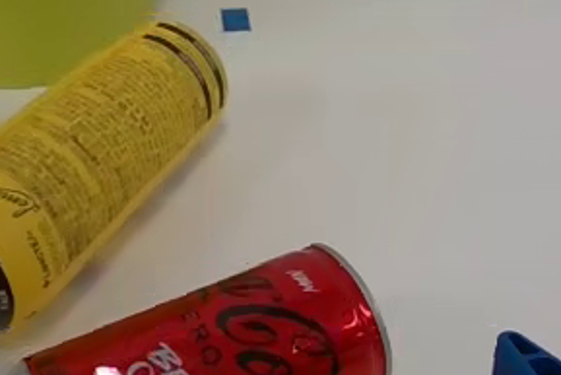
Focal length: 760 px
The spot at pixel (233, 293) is 5.4 cm above the work surface.
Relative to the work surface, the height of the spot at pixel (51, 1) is 5.1 cm.
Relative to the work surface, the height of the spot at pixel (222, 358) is 5.0 cm.
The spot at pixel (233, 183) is 0.0 cm above the work surface.
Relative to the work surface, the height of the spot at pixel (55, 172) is 5.7 cm.
